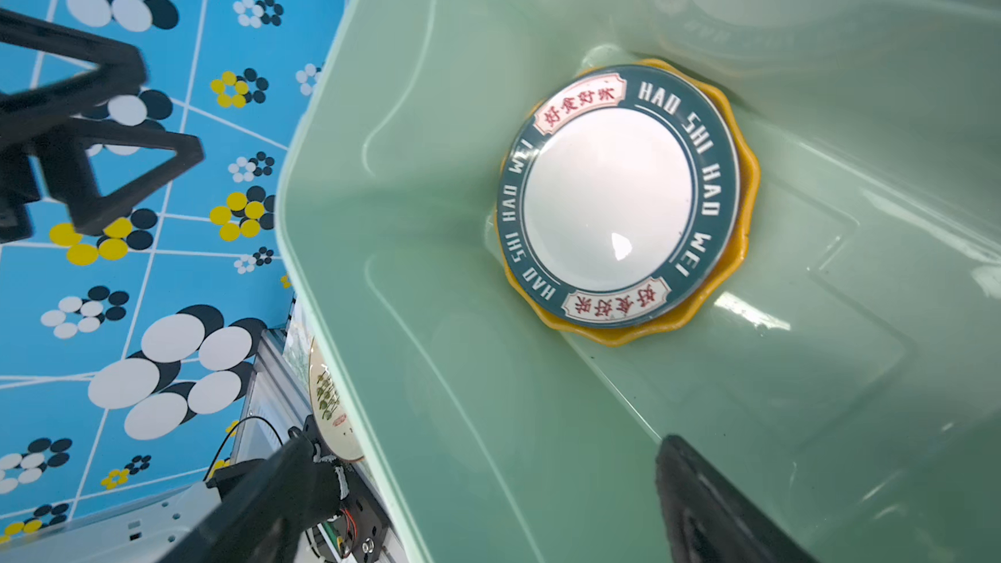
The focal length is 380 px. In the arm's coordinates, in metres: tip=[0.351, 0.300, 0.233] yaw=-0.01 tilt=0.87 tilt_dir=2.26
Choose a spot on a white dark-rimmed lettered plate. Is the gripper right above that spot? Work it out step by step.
White dark-rimmed lettered plate: pixel (610, 201)
Where the gripper would land: (665, 366)
Offset right in the picture ≈ -0.021 m
Offset up in the picture ≈ 0.104 m
Picture right, in the arm's axes = (cos(yaw), sin(yaw)) = (cos(-0.01), sin(-0.01)) = (1.000, -0.010)
Picture up, in the arm's axes = (-sin(yaw), cos(yaw)) = (0.010, 1.000)
Move = offset right × picture right + offset up × picture up = -0.021 × (1.000, -0.010) + 0.104 × (0.010, 1.000) = (-0.020, 0.104) m
Target = tip + move = (0.351, 0.300) + (-0.020, 0.104) = (0.331, 0.404) m
Length of the move = √((-0.020)² + 0.104²) = 0.106 m
Lined up (within 0.02 m)? 0.106 ≥ 0.02, so no
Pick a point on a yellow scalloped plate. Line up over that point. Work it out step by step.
Yellow scalloped plate: pixel (748, 185)
Where the gripper would land: (665, 366)
Offset right in the picture ≈ 0.056 m
Offset up in the picture ≈ 0.104 m
Picture right, in the arm's axes = (cos(yaw), sin(yaw)) = (cos(-0.01), sin(-0.01)) = (1.000, -0.010)
Picture up, in the arm's axes = (-sin(yaw), cos(yaw)) = (0.010, 1.000)
Move = offset right × picture right + offset up × picture up = 0.056 × (1.000, -0.010) + 0.104 × (0.010, 1.000) = (0.057, 0.103) m
Target = tip + move = (0.351, 0.300) + (0.057, 0.103) = (0.408, 0.403) m
Length of the move = √(0.057² + 0.103²) = 0.118 m
Lined up already (within 0.02 m)? 0.118 ≥ 0.02, so no
